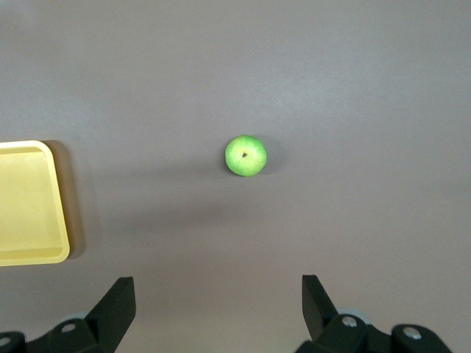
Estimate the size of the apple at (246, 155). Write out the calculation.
Physical span ≈ 7.5 cm
Opposite edges: (246, 134), (246, 176)
Span in pixels = 176 − 134 = 42 px
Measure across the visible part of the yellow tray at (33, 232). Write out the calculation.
Physical span ≈ 26.2 cm
Opposite edges: (34, 140), (34, 263)
Span in pixels = 263 − 140 = 123 px
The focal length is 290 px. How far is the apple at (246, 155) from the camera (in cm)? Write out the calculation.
Depth = focal length × physical span ÷ span in pixels = 290 × 7.5 ÷ 42 = 51.8 cm
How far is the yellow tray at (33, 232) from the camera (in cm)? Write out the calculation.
Depth = focal length × physical span ÷ span in pixels = 290 × 26.2 ÷ 123 = 61.8 cm
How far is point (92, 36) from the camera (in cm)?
55.2
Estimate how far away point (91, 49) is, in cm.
55.6
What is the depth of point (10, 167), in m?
0.601
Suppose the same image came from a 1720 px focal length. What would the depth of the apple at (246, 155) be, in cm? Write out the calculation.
Depth = focal length × physical span ÷ span in pixels = 1720 × 7.5 ÷ 42 = 307.1 cm
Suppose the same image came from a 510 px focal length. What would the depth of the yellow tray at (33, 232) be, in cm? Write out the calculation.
Depth = focal length × physical span ÷ span in pixels = 510 × 26.2 ÷ 123 = 108.6 cm
